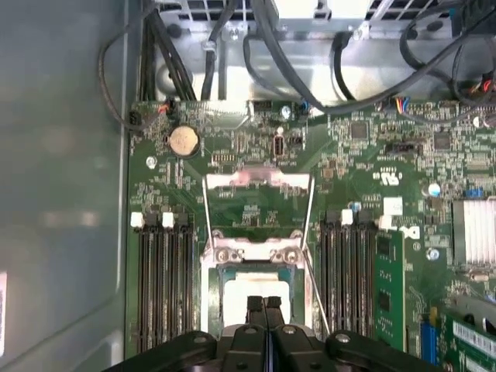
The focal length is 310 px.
estimated width of the coin battery @ [184, 140] (cm):
2.2
range the cpu cover @ [258, 174] to the coin battery @ [184, 140] (cm):
5.6
